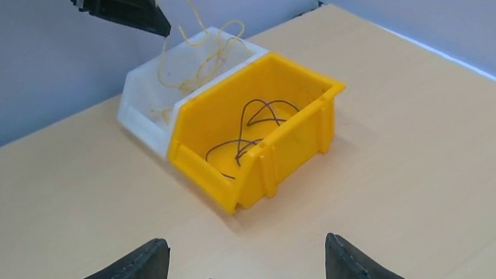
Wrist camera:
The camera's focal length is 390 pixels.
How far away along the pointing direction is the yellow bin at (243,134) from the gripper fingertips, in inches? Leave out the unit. 12
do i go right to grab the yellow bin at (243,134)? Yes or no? No.
